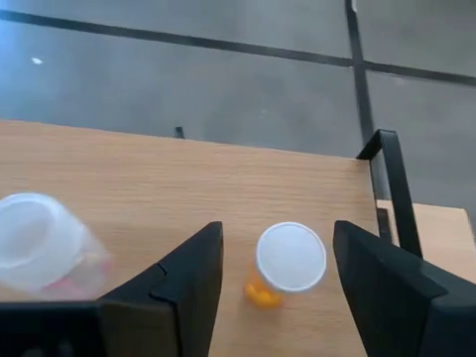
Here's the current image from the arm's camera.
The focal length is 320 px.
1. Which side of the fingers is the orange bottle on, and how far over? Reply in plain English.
Probably 0.3 cm to the right.
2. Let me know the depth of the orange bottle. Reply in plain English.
About 11.5 cm.
